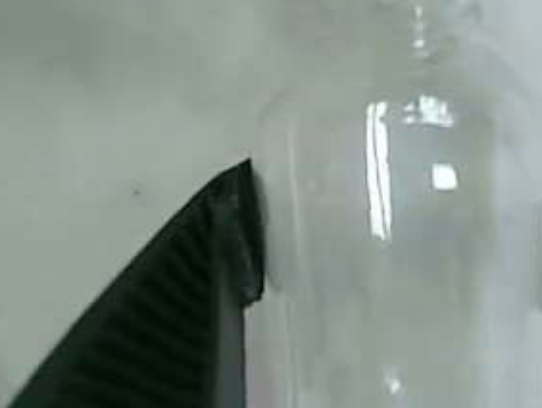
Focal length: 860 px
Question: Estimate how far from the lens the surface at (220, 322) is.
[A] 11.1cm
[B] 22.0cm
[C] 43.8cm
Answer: A

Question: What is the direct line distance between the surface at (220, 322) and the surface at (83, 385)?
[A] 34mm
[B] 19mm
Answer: B

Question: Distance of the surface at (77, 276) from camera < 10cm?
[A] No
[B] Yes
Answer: A

